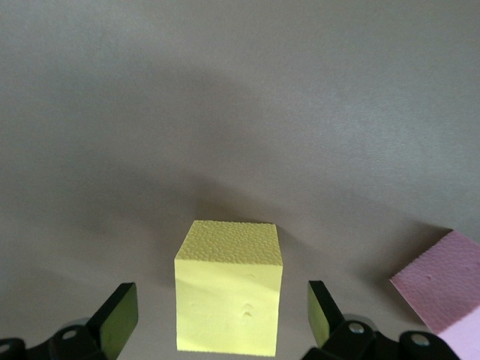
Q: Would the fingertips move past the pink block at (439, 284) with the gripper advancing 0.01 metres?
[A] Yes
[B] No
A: [B] No
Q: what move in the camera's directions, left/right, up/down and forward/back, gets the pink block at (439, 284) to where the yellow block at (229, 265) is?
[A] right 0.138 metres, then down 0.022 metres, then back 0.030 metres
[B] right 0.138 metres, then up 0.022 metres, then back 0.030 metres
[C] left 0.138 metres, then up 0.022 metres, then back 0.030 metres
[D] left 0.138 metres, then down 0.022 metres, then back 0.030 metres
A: [C] left 0.138 metres, then up 0.022 metres, then back 0.030 metres
